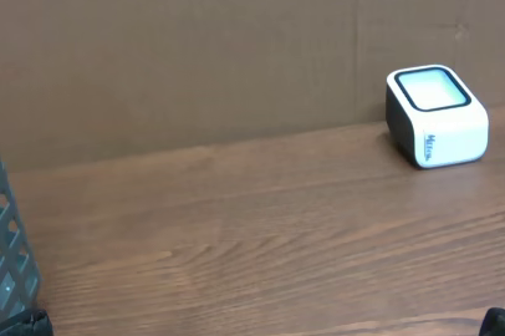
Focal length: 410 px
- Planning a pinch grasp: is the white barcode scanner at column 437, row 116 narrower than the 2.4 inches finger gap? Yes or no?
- no
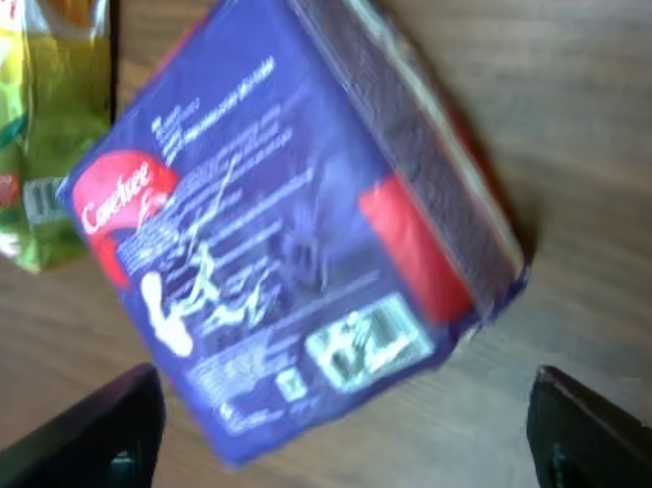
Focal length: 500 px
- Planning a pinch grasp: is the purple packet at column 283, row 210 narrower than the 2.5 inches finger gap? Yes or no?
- no
